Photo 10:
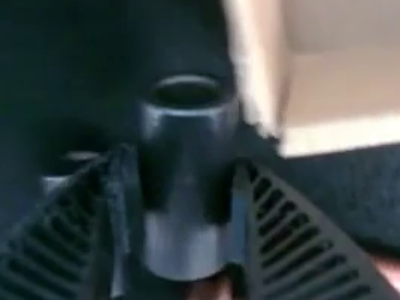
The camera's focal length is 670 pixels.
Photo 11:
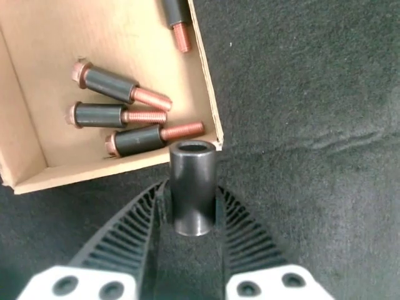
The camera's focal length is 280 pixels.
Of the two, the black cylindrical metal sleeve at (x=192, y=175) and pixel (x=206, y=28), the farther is pixel (x=206, y=28).
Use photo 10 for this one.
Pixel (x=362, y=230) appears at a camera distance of 17.8 cm.
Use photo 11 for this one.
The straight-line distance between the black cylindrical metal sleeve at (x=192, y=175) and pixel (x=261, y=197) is 11.7 cm.
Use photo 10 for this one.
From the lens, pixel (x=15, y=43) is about 17.3 cm away.
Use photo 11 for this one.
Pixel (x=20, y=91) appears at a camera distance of 22.6 cm.
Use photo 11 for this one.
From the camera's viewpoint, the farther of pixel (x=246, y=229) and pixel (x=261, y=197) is pixel (x=261, y=197).
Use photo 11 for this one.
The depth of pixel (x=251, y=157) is 21.5 cm.
